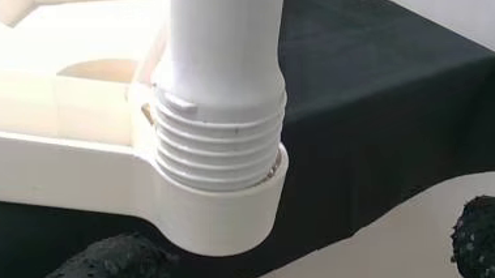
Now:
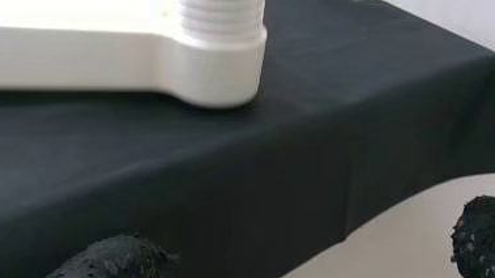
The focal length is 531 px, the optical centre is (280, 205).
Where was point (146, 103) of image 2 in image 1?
moved
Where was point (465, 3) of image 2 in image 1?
[472, 4]
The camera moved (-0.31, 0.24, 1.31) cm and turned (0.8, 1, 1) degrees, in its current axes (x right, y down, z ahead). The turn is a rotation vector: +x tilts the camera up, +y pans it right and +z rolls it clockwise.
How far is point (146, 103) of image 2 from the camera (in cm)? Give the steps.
Same point in image 1: it moved, so can't triangulate
Estimated depth ≈ 30.7 cm
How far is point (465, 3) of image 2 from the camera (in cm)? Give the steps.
Same point in image 1: (472, 4)
Lens distortion: small
Corrected for the turn = (472, 4) rotated by (-0.8, -1, -1) degrees = (457, 10)
Shift in x = 457 - 465 = -8 px, too small to triangulate
Estimated depth ≈ 50.4 cm
